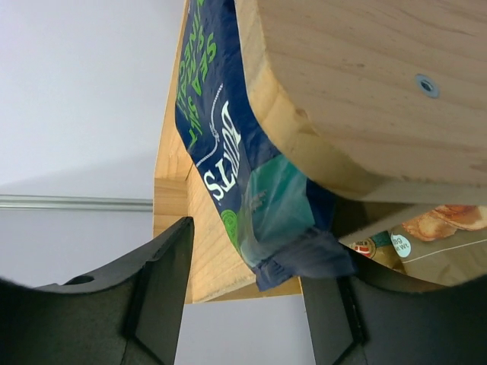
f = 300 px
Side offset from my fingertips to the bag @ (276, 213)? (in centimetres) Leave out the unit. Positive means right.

1.1

